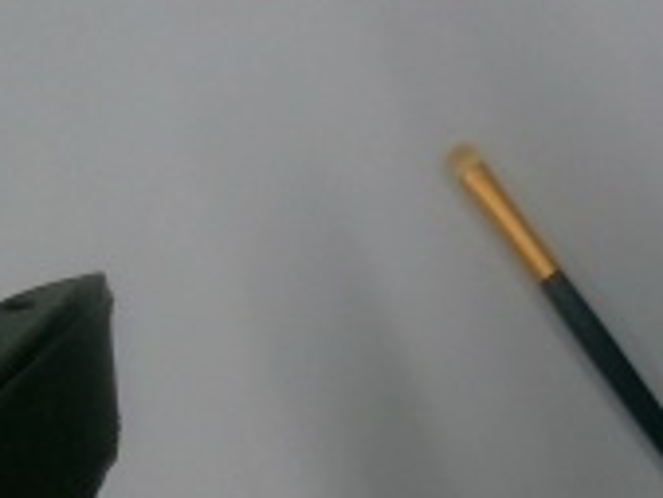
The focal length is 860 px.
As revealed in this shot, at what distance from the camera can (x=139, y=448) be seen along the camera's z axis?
0.21 metres

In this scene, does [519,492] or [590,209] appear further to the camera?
[590,209]

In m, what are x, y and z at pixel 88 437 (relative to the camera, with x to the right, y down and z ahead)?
(-0.025, 0.020, 0.088)

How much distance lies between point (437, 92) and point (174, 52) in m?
0.07

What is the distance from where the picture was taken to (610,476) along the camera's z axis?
0.679ft

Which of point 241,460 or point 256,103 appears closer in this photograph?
point 241,460

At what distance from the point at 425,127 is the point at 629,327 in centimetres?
7.6

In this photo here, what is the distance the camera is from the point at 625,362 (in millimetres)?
213

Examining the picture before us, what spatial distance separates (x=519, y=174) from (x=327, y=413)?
0.272 ft

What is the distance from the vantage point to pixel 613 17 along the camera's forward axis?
246 mm

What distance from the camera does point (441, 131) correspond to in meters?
0.23

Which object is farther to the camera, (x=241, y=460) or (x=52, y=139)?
(x=52, y=139)

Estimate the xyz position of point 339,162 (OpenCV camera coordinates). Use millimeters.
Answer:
(2, -23, 231)

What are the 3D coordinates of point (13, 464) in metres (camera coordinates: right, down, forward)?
(-0.027, 0.019, 0.074)

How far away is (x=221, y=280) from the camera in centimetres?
22.2

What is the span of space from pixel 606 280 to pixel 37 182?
0.500ft

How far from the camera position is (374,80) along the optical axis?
0.783ft

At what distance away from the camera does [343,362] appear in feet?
0.71

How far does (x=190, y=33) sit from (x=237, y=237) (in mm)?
61

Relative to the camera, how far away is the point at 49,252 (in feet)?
0.73

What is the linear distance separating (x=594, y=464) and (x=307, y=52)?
13.4 centimetres
